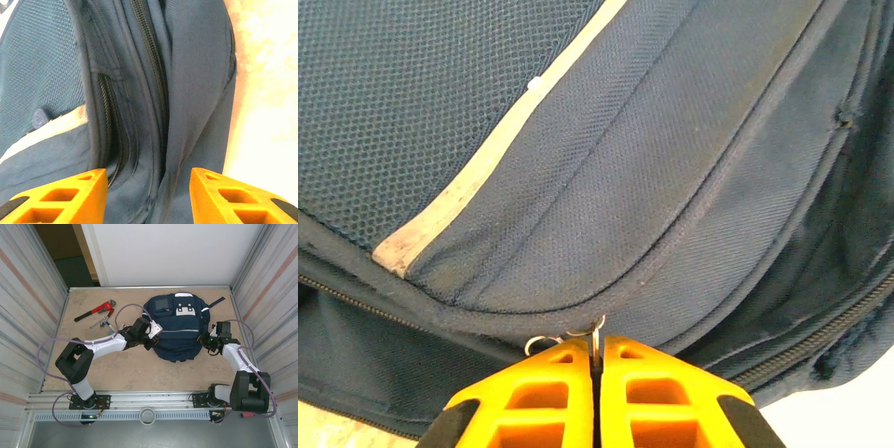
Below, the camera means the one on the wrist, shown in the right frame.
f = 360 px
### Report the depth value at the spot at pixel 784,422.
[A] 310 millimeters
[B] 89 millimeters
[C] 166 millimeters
[C] 166 millimeters

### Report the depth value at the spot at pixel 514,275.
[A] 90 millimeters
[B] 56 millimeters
[A] 90 millimeters

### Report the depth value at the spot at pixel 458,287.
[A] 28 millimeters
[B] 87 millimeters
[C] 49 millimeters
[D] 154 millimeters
[B] 87 millimeters

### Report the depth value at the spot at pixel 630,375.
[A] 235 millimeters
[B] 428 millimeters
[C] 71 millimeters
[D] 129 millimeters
[C] 71 millimeters

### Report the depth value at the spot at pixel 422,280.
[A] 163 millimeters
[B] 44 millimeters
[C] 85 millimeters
[C] 85 millimeters

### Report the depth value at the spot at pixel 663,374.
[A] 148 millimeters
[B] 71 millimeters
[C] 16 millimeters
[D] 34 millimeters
[B] 71 millimeters

